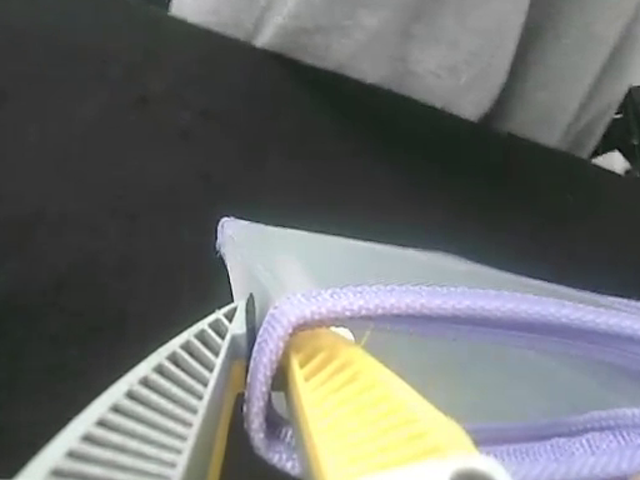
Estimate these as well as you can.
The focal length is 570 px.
Question: What's the depth to the spot at pixel (41, 358)? (Unit: m) Digits only.
Answer: 0.265

Question: what is distance between the spot at pixel (146, 158) and the spot at pixel (170, 286)
(Unit: m) Digits only.
Answer: 0.088

Question: Out of the spot at pixel (421, 130) and the spot at pixel (170, 286), which one is the farther away?
Answer: spot at pixel (421, 130)

